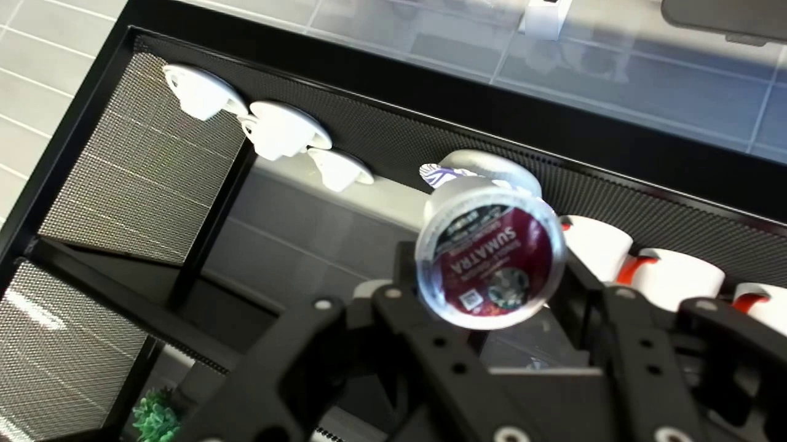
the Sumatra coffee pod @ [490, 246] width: 50 mm
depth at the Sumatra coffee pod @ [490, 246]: 148 mm
